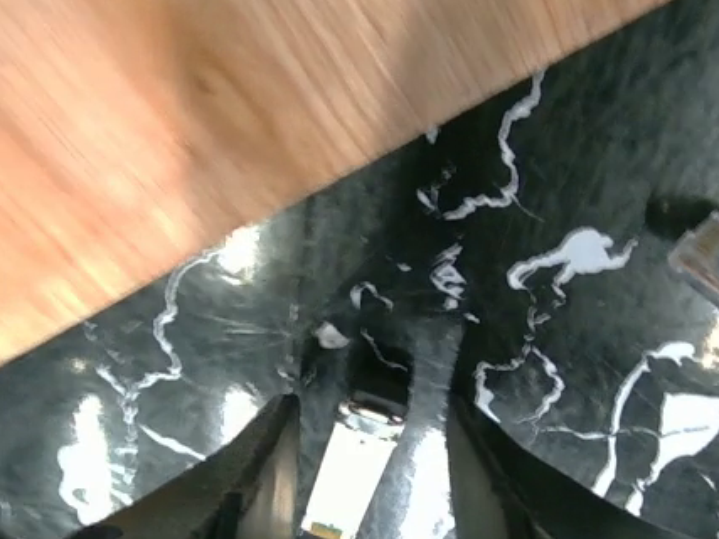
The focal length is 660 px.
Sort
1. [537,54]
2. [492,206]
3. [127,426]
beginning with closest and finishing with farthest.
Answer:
1. [537,54]
2. [492,206]
3. [127,426]

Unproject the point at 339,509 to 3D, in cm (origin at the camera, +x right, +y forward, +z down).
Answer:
(-0.5, 16.1, 6.0)

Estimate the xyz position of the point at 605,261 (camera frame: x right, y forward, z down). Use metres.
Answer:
(0.047, 0.125, -0.001)

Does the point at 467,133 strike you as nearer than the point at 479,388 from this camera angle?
Yes

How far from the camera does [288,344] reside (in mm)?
149

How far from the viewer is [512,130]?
11.7cm

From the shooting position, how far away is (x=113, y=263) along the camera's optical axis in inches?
5.26

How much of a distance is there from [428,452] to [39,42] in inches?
4.55

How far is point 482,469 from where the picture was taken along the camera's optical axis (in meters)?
0.098

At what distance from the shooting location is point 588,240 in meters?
0.124

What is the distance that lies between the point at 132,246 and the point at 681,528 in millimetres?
142

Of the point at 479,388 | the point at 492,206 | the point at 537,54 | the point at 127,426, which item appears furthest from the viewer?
the point at 127,426

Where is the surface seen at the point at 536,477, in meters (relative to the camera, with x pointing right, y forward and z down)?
(0.026, 0.093, 0.030)

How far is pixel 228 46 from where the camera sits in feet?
0.356

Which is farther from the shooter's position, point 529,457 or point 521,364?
point 521,364

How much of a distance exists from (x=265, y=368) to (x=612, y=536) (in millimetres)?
98

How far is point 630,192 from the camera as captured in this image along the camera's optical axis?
0.388 feet

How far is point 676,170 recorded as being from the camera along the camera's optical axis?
0.115 meters

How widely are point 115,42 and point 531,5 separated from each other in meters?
0.066

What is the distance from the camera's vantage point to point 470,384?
145 millimetres

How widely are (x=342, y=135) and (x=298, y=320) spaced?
0.157ft

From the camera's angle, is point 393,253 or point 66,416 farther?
point 66,416

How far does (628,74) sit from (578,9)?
0.059ft
